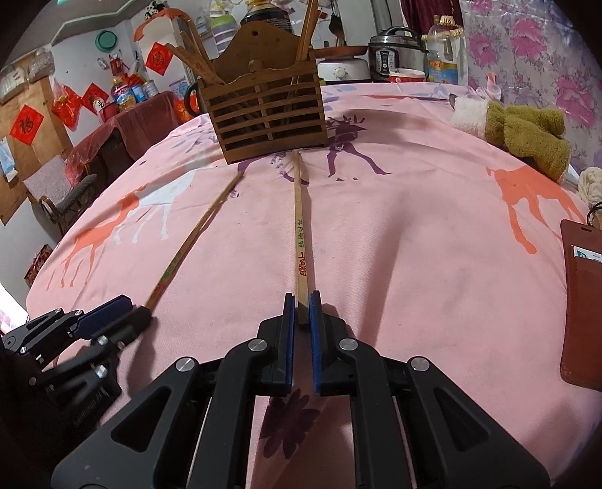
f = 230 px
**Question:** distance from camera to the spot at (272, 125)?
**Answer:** about 10.5in

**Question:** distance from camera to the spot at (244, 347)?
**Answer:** about 3.0in

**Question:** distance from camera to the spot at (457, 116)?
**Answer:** about 9.5in

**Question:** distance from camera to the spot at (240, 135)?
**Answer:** about 10.7in

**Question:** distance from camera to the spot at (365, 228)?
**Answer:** about 6.2in

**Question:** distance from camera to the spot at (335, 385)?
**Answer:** about 2.5in

